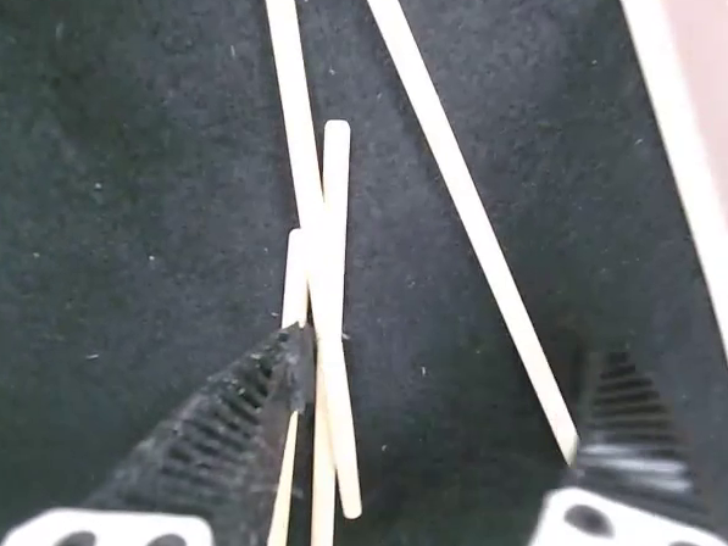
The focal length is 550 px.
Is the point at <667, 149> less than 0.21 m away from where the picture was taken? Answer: yes
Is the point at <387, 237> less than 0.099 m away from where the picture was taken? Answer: no
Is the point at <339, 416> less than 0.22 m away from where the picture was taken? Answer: yes
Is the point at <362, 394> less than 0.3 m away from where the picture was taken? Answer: yes
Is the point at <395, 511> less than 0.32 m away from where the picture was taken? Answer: yes
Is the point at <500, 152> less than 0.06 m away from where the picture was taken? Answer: no
